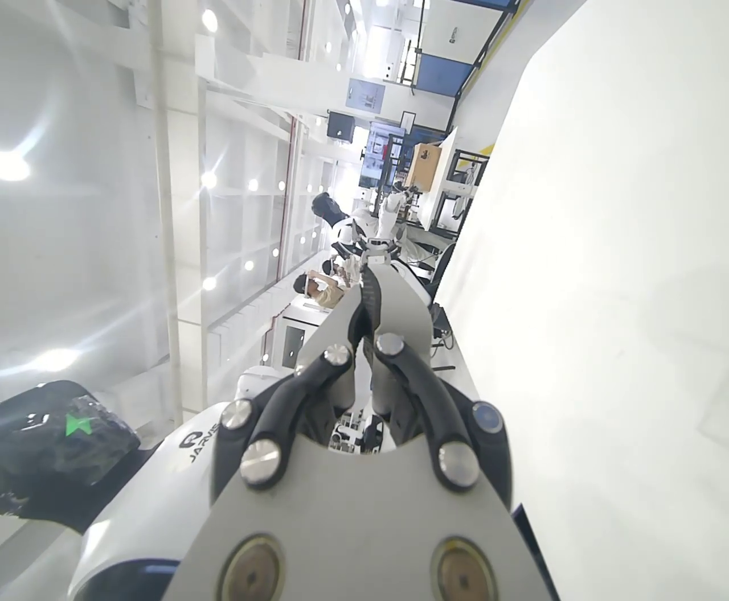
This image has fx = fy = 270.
<question>Which one is closer to the lens, pixel (74, 180) or pixel (474, 368), in this image?</question>
<answer>pixel (474, 368)</answer>
<question>Which one is closer to the lens, pixel (572, 447) or pixel (465, 503), in this image?</question>
<answer>pixel (465, 503)</answer>
<question>Which one is closer to the lens, pixel (655, 147) or pixel (102, 177), in this image?</question>
<answer>pixel (655, 147)</answer>
<question>Pixel (474, 368) from pixel (132, 89), distance, in mm? Roughly is fine.</question>
<answer>3579</answer>
<question>How far is pixel (132, 89) from me, looking through this camera, in mm? Roughly is fine.</question>
<answer>2301</answer>
<question>What's the length of the vector from pixel (465, 503) to pixel (74, 180), in mm? Roughly is fine.</question>
<answer>3360</answer>
